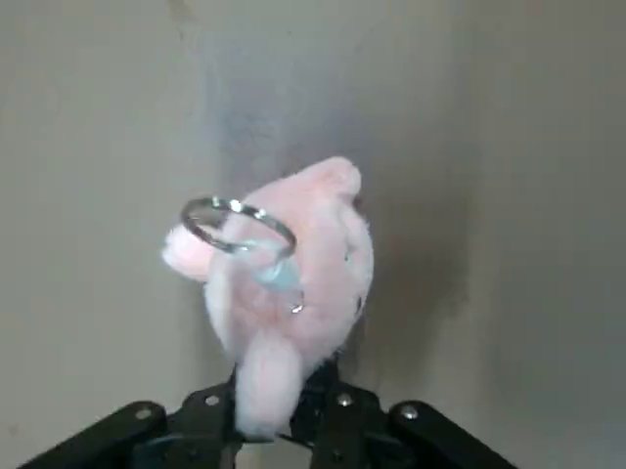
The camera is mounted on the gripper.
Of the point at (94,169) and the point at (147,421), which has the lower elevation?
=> point at (94,169)
